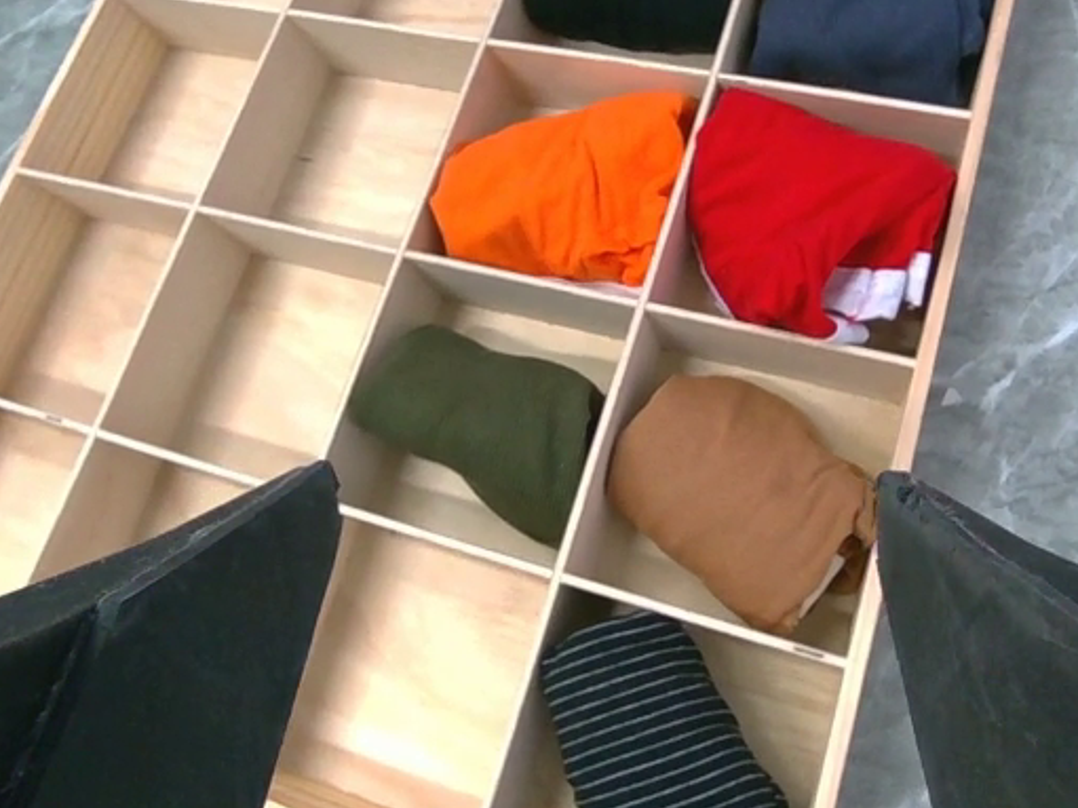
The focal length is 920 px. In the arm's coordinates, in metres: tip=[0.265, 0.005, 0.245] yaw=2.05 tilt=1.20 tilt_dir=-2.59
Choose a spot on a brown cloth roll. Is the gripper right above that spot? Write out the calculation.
Brown cloth roll: at (733, 486)
Going straight down, the gripper lands at: (721, 600)
Error right in the picture ≈ 0.006 m
Error up in the picture ≈ 0.040 m
Picture right, in the arm's axes = (cos(yaw), sin(yaw)) = (cos(2.05), sin(2.05)) = (-0.461, 0.887)
Picture up, in the arm's axes = (-sin(yaw), cos(yaw)) = (-0.887, -0.461)
Move = error right × picture right + error up × picture up = 0.006 × (-0.461, 0.887) + 0.040 × (-0.887, -0.461) = (-0.038, -0.013) m
Target = tip + move = (0.265, 0.005) + (-0.038, -0.013) = (0.227, -0.008) m
Length of the move = √((-0.038)² + (-0.013)²) = 0.040 m
Lined up (within 0.02 m)? 0.040 ≥ 0.02, so no
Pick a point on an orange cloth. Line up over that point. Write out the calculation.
Orange cloth: at (553, 188)
Going straight down, the gripper lands at: (721, 600)
Error right in the picture ≈ -0.064 m
Error up in the picture ≈ 0.169 m
Picture right, in the arm's axes = (cos(yaw), sin(yaw)) = (cos(2.05), sin(2.05)) = (-0.461, 0.887)
Picture up, in the arm's axes = (-sin(yaw), cos(yaw)) = (-0.887, -0.461)
Move = error right × picture right + error up × picture up = -0.064 × (-0.461, 0.887) + 0.169 × (-0.887, -0.461) = (-0.120, -0.135) m
Target = tip + move = (0.265, 0.005) + (-0.120, -0.135) = (0.145, -0.130) m
Length of the move = √((-0.120)² + (-0.135)²) = 0.181 m
Lined up before moving (within 0.02 m)? 0.181 ≥ 0.02, so no
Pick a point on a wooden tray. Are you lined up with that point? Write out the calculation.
Wooden tray: at (205, 258)
Going straight down, the gripper lands at: (721, 600)
Error right in the picture ≈ -0.238 m
Error up in the picture ≈ 0.160 m
Picture right, in the arm's axes = (cos(yaw), sin(yaw)) = (cos(2.05), sin(2.05)) = (-0.461, 0.887)
Picture up, in the arm's axes = (-sin(yaw), cos(yaw)) = (-0.887, -0.461)
Move = error right × picture right + error up × picture up = -0.238 × (-0.461, 0.887) + 0.160 × (-0.887, -0.461) = (-0.032, -0.285) m
Target = tip + move = (0.265, 0.005) + (-0.032, -0.285) = (0.233, -0.280) m
Length of the move = √((-0.032)² + (-0.285)²) = 0.287 m
Lined up (within 0.02 m)? 0.287 ≥ 0.02, so no
